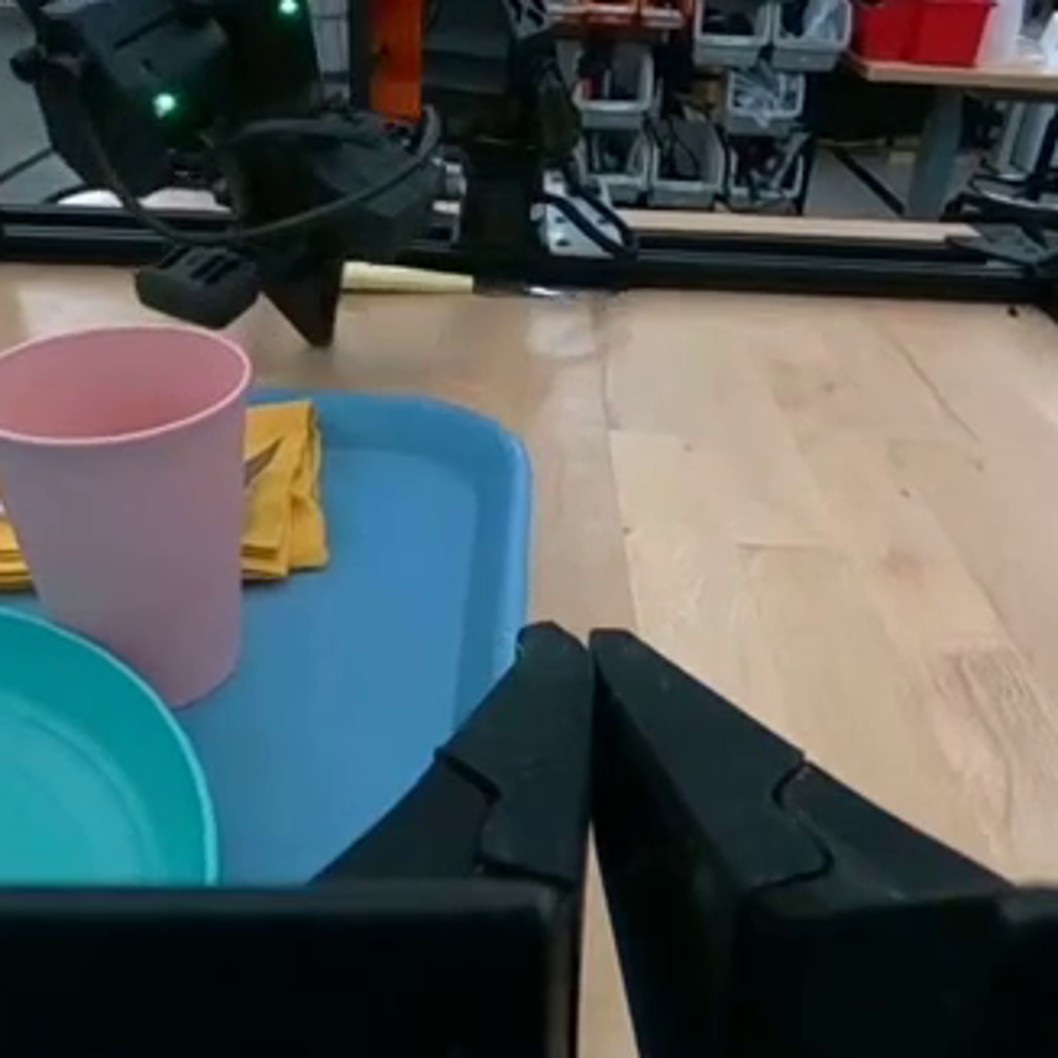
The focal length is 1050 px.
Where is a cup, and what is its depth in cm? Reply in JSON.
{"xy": [101, 409], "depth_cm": 35.4}
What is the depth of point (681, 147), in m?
2.293
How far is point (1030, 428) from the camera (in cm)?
54.7
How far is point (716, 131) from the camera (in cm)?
220.7
